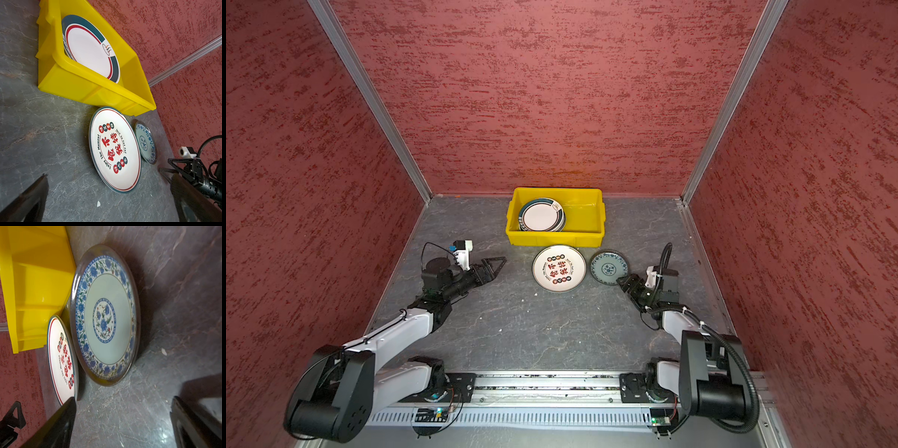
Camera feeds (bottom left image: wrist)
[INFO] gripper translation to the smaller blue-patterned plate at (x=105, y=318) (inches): left by 0.7 / up by 1.3 / forward by 3.5
